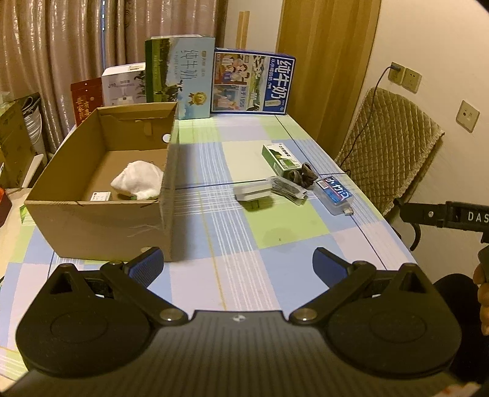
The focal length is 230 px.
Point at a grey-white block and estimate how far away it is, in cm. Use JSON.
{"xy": [253, 190], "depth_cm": 40.8}
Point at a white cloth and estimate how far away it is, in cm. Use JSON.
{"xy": [139, 180], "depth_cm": 40.3}
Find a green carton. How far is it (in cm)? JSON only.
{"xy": [280, 157], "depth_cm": 53.3}
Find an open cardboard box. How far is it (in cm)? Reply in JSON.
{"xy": [101, 210], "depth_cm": 23.9}
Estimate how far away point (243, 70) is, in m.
0.674
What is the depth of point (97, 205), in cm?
23.3
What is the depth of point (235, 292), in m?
0.306
